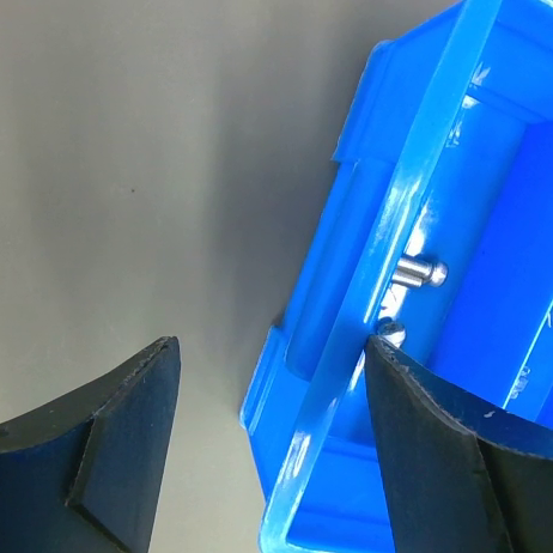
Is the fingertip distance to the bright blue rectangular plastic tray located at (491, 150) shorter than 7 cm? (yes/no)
no

